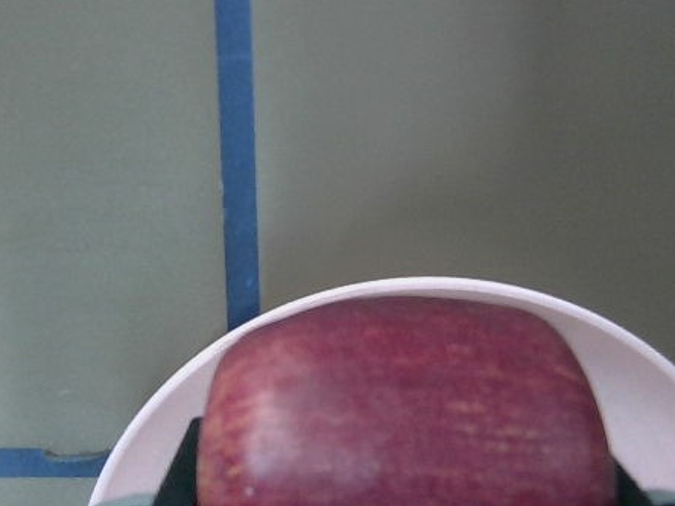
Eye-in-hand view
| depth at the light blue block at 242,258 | Not found |
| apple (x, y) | 406,464 |
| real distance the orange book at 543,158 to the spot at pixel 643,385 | No orange book in this image |
